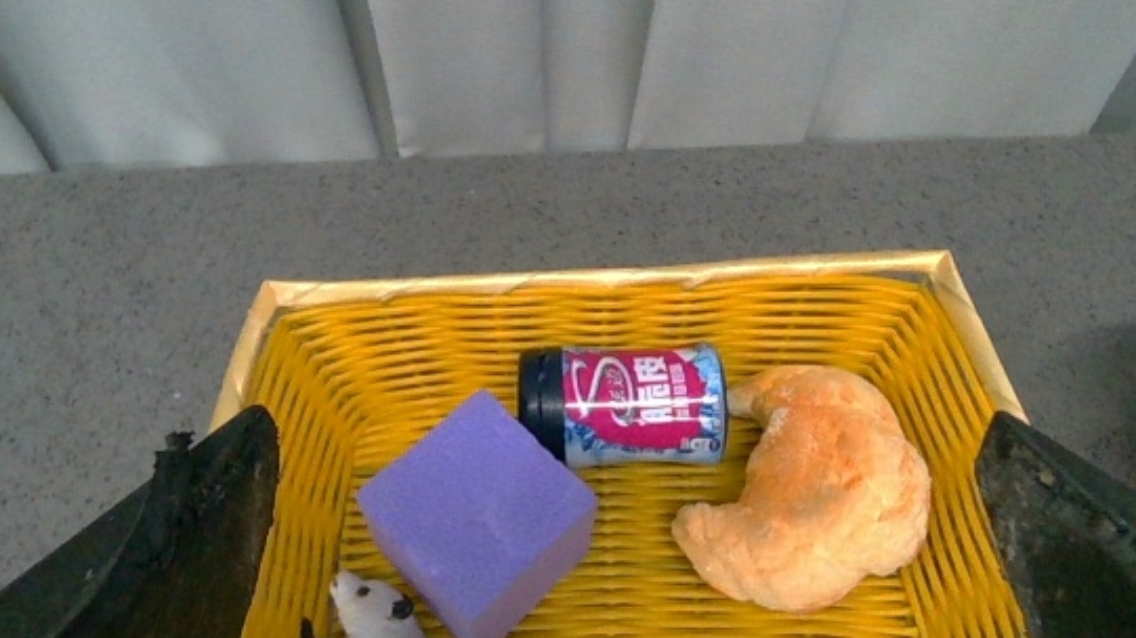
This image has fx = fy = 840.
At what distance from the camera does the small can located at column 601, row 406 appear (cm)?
about 30.7 cm

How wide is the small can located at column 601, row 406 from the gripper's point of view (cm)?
about 4.1 cm

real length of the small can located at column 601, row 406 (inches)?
about 3.0 in

